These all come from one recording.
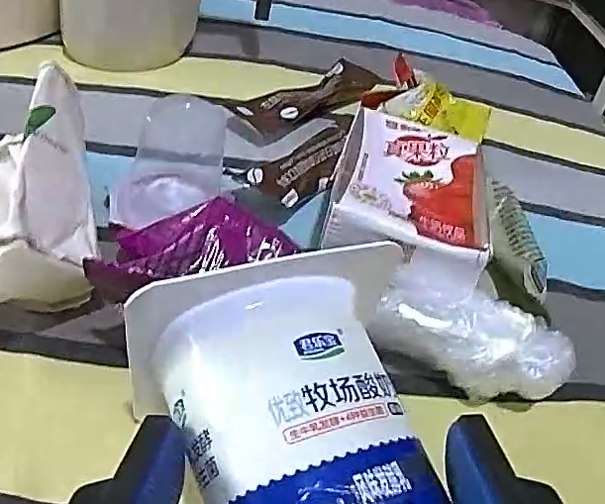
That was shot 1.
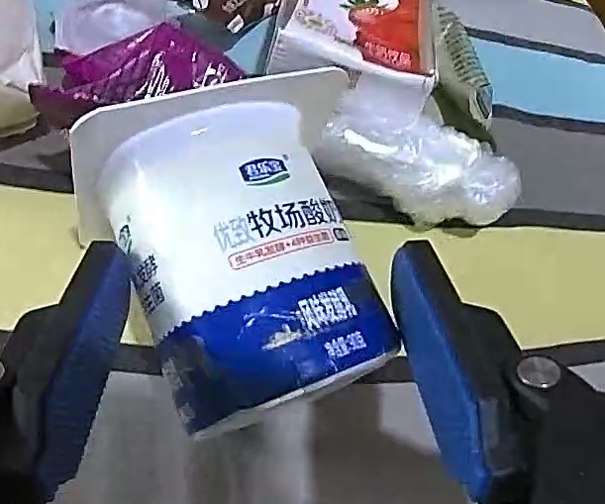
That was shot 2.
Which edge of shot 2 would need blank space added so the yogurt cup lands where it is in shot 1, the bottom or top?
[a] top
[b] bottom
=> a
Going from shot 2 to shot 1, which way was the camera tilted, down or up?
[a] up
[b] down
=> a
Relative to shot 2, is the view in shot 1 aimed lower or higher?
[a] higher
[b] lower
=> a
